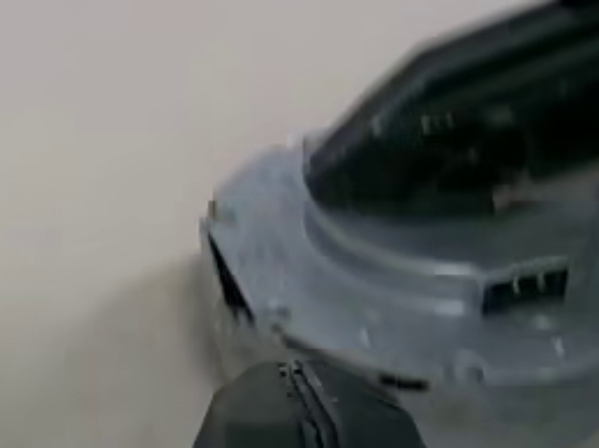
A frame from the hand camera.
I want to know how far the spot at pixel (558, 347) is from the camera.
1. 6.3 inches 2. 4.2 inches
1
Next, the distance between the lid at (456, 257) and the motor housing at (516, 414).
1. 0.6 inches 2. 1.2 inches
2
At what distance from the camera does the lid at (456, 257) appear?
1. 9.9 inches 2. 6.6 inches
2
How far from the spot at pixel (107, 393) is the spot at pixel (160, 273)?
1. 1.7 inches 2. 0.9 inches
1
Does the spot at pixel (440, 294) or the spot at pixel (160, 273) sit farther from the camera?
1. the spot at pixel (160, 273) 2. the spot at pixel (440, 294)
1
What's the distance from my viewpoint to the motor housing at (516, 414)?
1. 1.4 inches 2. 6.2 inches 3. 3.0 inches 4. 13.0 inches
2
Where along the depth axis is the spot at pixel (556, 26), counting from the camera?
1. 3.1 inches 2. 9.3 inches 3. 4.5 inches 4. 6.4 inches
4
